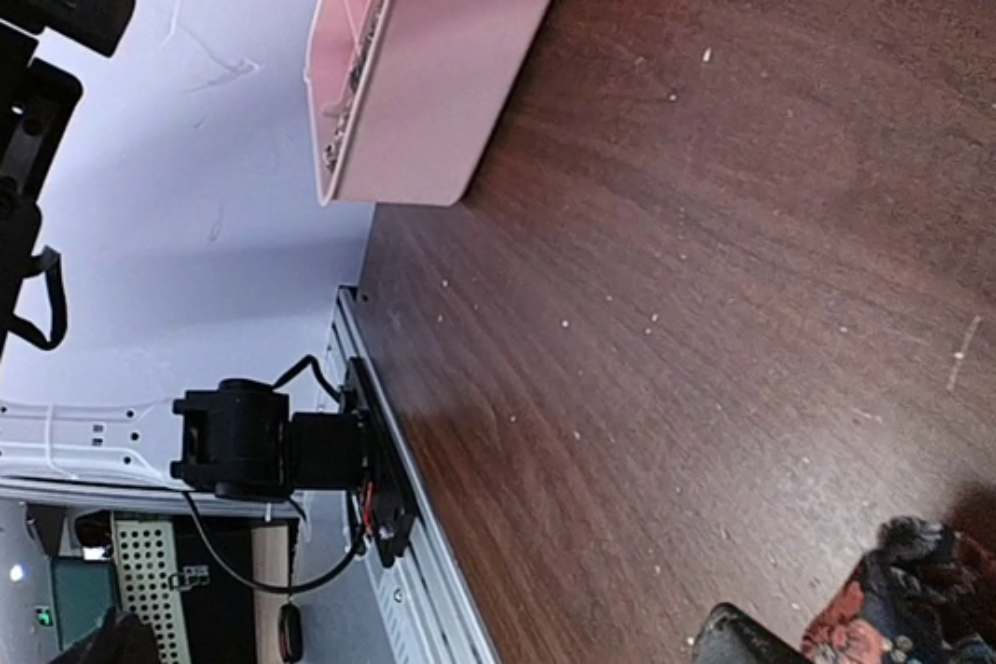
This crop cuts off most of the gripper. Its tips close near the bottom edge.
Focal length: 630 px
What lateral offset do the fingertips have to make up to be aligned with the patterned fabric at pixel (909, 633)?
9.0 cm right to line up with the patterned fabric at pixel (909, 633).
